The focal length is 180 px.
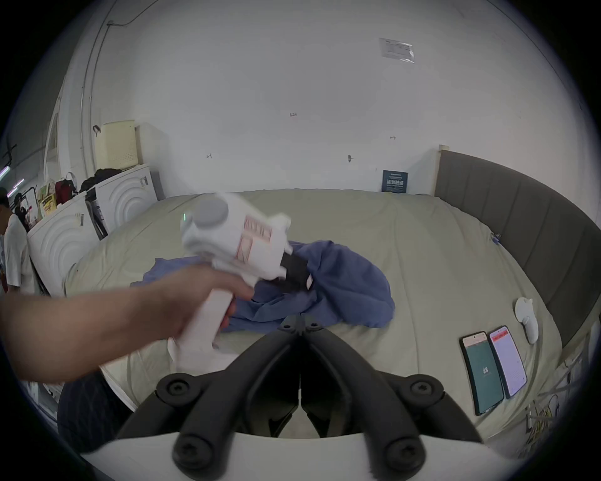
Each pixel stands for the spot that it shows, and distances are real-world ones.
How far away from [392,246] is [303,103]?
0.946 meters

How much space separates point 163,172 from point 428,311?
6.183 feet

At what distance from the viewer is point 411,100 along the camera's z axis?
716 mm

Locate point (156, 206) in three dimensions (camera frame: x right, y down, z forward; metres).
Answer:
(-1.031, -0.241, 0.985)

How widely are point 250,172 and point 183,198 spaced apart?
537 mm

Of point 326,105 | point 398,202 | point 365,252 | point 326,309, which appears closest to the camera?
point 326,309

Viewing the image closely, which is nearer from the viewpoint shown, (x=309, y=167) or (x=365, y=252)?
(x=365, y=252)

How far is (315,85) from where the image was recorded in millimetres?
781

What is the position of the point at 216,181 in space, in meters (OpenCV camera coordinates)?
(-0.621, -0.439, 1.176)

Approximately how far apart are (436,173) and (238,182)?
132.9cm

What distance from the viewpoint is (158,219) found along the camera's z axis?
2.534 feet

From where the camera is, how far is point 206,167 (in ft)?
3.708

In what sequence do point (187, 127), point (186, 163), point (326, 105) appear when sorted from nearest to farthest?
point (326, 105) < point (187, 127) < point (186, 163)

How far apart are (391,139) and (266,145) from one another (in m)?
0.781

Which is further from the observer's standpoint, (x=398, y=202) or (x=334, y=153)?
(x=334, y=153)

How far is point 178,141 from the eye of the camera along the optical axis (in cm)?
104.3

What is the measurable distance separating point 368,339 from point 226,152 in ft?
4.209

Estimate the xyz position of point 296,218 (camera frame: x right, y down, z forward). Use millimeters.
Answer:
(-14, -81, 654)

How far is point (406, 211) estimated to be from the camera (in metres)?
0.663

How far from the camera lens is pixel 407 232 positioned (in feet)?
1.703

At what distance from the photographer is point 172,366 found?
19.5cm

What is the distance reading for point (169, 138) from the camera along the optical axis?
40.64 inches

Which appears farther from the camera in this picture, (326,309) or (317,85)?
(317,85)
